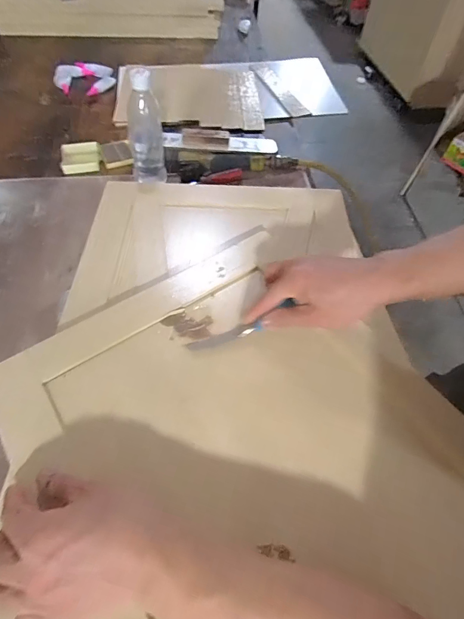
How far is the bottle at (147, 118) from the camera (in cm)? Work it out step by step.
Edges: (138, 67), (150, 182)
Real size ≈ 20.0 cm
Size in the image = √((150 - 138)² + (182 - 67)²) = 116 px
Focal length ≈ 350 px
Distance = focal length · real size / size in the image = 350 · 20.0 / 116 = 60.3 cm
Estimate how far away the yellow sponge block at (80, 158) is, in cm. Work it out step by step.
Edges: (60, 159), (100, 159)
Real size ≈ 8.2 cm
Size in the image = 100 - 60 = 40 px
Distance = focal length · real size / size in the image = 350 · 8.2 / 40 = 71.7 cm
